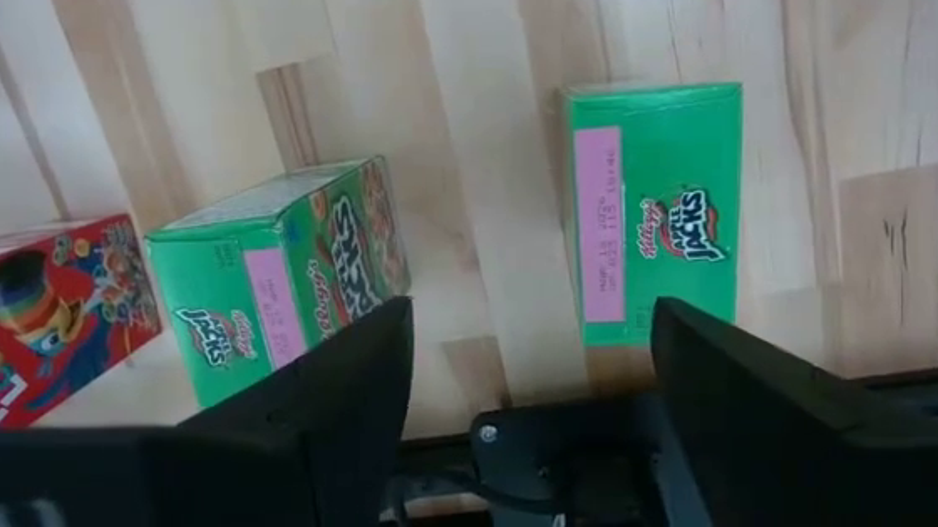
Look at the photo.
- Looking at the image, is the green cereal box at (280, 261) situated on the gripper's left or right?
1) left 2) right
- 1
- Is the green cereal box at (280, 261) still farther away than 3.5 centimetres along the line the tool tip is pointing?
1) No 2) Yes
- 2
